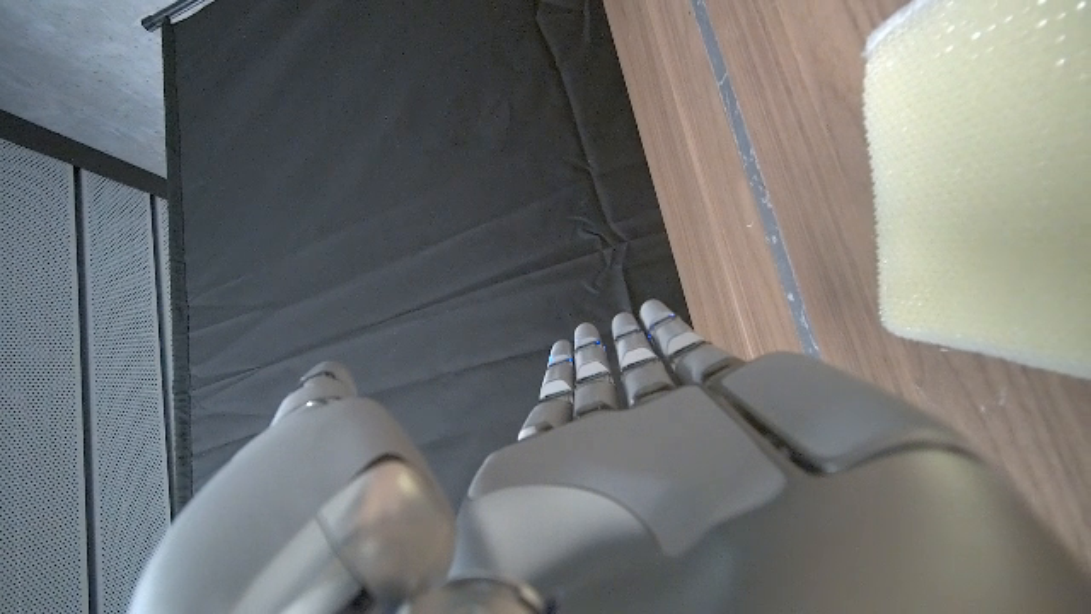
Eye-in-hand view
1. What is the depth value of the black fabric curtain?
24.8 inches
